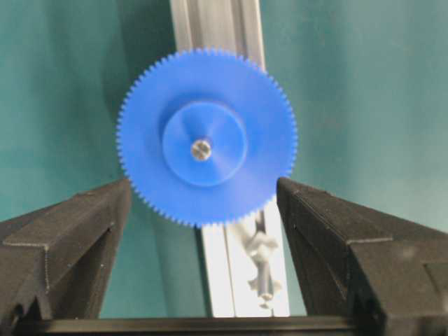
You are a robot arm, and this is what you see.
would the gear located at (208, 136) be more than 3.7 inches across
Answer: Yep.
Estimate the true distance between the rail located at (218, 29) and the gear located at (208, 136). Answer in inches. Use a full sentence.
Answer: Measured in 3D, the distance from the rail located at (218, 29) to the gear located at (208, 136) is 3.2 inches.
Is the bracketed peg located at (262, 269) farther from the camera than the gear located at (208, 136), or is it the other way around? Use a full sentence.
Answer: Between the bracketed peg located at (262, 269) and the gear located at (208, 136), the greater distance from the camera belongs to the bracketed peg.
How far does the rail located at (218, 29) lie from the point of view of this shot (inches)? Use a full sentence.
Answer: The image puts the rail located at (218, 29) at a depth of 12.5 inches.
